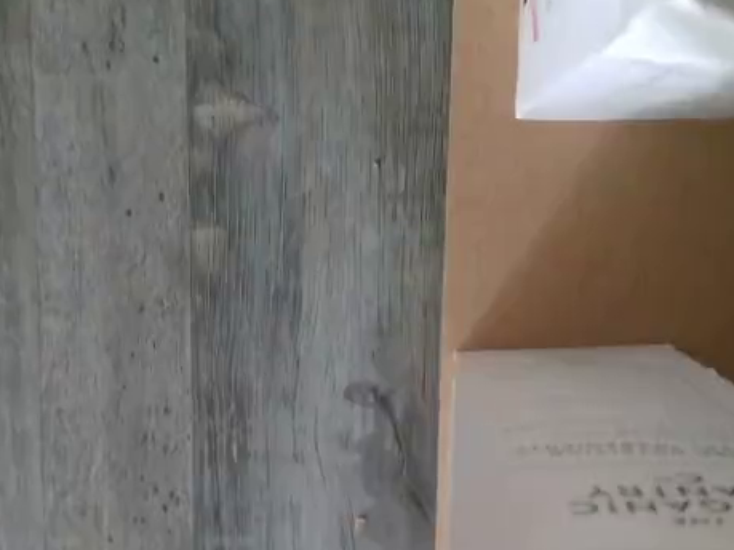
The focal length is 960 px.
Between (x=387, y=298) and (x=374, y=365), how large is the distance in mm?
26

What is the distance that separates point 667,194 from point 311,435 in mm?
163

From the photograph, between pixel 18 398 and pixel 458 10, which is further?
pixel 18 398

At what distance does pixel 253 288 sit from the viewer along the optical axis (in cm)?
36.1

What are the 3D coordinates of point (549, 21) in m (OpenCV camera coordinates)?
(0.038, -0.052, 0.198)

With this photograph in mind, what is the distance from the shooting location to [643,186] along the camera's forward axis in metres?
0.281

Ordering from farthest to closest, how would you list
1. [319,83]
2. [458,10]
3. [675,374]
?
[319,83], [458,10], [675,374]

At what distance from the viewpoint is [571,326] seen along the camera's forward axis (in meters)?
0.286

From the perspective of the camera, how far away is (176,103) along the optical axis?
356mm

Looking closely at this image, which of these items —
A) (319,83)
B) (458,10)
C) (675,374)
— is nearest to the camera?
(675,374)

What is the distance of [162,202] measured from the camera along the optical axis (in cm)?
35.9

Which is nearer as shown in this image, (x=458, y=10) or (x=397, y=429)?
(x=458, y=10)

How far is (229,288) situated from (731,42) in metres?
0.268

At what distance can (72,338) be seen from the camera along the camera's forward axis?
14.36 inches

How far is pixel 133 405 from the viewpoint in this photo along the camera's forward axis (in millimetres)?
366

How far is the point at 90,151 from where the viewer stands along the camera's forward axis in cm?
35.8

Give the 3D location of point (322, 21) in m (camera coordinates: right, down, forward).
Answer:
(-0.016, -0.091, 0.351)

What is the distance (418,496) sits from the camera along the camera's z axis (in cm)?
36.7

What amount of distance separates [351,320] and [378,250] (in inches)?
1.12

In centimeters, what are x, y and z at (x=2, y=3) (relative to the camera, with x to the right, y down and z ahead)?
(-12.8, -9.6, 35.4)

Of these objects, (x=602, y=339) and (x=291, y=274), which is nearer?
(x=602, y=339)

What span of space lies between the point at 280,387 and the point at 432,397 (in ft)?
0.188

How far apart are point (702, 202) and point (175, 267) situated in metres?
0.189
